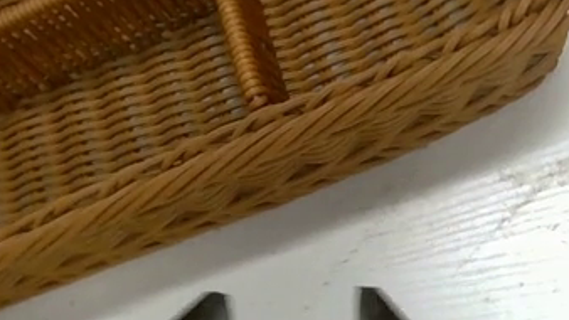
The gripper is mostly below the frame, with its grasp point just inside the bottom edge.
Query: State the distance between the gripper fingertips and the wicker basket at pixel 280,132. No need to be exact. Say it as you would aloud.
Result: Eighty-five millimetres.
